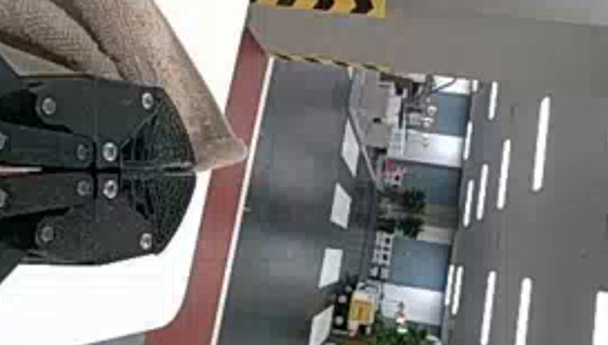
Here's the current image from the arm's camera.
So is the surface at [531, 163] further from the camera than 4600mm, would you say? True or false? true
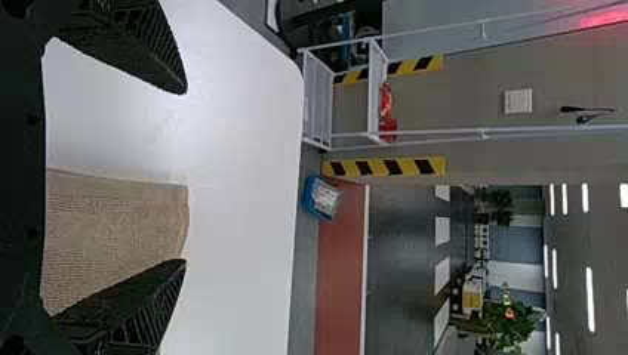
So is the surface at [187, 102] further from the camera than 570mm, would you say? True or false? false
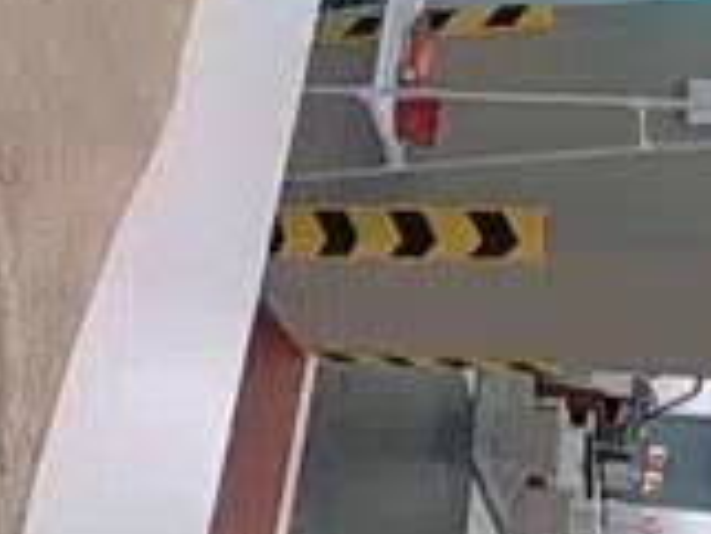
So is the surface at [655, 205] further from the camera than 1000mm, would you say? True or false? true
